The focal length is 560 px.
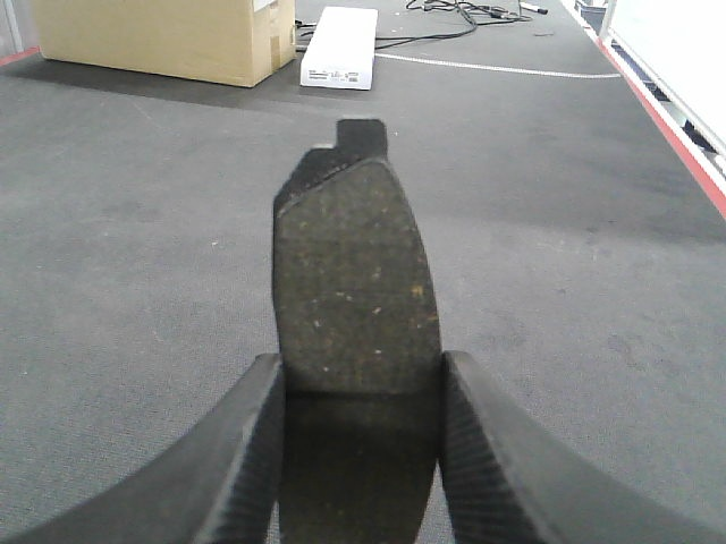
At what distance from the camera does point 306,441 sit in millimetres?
131

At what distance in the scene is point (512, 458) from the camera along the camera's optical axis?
8.0 cm

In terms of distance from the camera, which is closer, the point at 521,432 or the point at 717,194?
the point at 521,432

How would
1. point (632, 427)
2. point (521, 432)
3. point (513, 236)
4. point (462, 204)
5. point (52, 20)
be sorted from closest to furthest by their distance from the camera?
point (521, 432), point (632, 427), point (513, 236), point (462, 204), point (52, 20)

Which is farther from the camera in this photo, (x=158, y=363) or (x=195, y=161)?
(x=195, y=161)

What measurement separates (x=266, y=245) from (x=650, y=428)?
39.9cm

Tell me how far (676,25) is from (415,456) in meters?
1.380

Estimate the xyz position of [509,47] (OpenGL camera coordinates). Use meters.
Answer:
(0.373, 0.523, -1.420)

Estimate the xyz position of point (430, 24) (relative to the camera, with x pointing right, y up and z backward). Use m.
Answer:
(0.195, 0.656, -1.603)

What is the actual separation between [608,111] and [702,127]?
15.7cm

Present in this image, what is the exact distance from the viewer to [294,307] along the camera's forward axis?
0.429ft

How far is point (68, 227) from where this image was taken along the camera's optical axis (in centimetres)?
62.0

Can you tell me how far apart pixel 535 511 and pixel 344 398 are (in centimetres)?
6.9

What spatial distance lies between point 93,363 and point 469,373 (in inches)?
16.58

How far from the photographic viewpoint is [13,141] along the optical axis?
31.57 inches

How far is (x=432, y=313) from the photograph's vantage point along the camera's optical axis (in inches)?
5.07

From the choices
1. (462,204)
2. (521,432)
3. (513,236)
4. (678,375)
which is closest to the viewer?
(521,432)

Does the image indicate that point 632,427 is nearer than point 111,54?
Yes

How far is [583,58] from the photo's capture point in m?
1.359

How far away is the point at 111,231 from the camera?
61.8 centimetres

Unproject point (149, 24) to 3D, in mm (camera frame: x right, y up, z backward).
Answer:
(-389, 421, -1032)

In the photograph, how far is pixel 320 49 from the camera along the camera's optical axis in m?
1.141

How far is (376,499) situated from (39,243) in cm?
57.6
